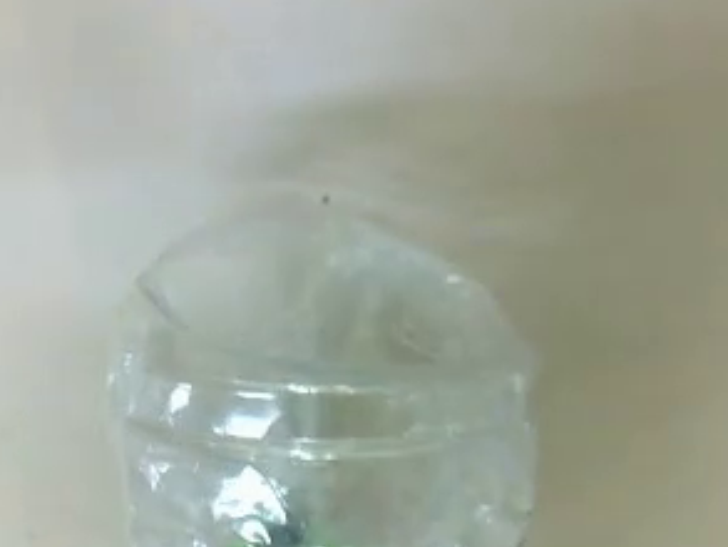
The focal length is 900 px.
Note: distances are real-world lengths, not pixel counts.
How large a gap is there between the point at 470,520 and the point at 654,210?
2.22 inches

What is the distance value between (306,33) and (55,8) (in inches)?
1.63

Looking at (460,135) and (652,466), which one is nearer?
(460,135)

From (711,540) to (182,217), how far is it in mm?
117

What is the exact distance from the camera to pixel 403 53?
13.3 cm

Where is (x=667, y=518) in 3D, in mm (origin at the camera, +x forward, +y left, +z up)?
(162, -58, -46)

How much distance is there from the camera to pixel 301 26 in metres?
0.134

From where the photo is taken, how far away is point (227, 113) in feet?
0.462

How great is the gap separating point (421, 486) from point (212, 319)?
0.135 ft

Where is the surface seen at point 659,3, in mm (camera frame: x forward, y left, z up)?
(126, -44, 40)

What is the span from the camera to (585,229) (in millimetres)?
142

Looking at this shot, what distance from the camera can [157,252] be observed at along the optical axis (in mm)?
152

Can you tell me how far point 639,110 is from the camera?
0.438 feet

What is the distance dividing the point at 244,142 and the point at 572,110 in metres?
0.051

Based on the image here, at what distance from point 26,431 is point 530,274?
10.3 centimetres

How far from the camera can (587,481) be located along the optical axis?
16.1 cm

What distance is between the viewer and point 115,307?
0.158 metres

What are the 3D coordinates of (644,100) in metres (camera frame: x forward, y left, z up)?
(0.133, -0.043, 0.026)

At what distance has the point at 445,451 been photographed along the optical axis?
127mm

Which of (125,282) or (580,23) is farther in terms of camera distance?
(125,282)

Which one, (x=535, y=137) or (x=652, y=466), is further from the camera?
(x=652, y=466)
